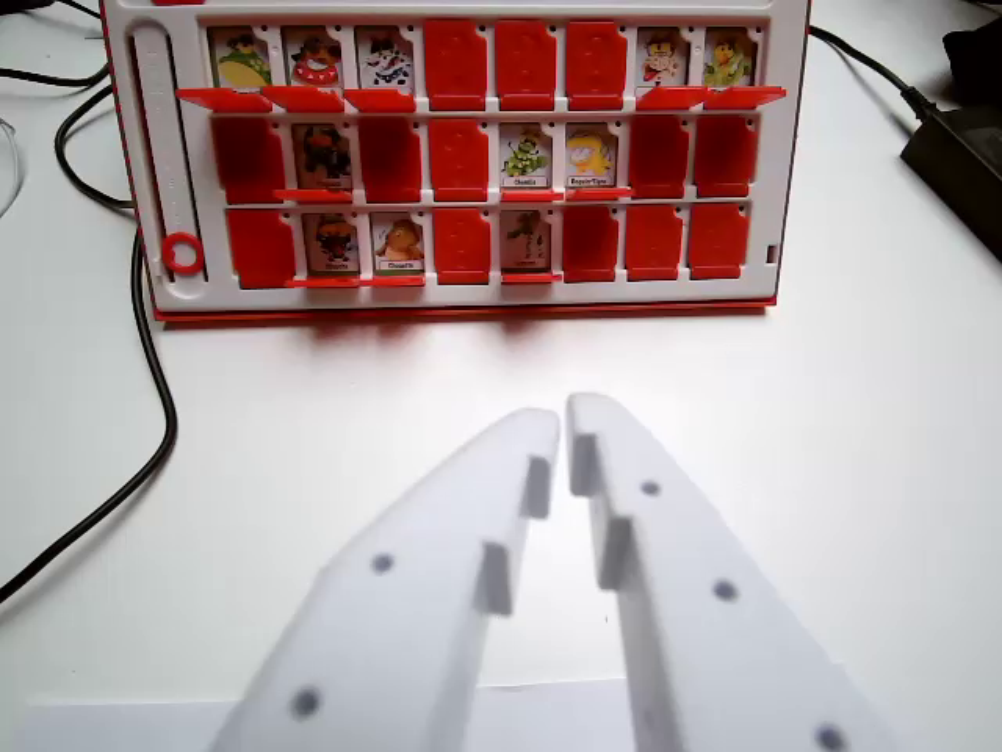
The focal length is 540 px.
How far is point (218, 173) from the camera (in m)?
0.248
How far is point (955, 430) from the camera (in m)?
0.255
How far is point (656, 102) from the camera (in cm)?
24.5
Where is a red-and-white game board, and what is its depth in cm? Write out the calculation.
Location: (462, 157)
Edges: (130, 159), (791, 159)
Apparent size = 791 − 130 = 661 px
Physical size ≈ 30.6 cm
Distance from the camera = focal length × physical size ÷ apparent size = 540 × 30.6 ÷ 661 = 25.0 cm
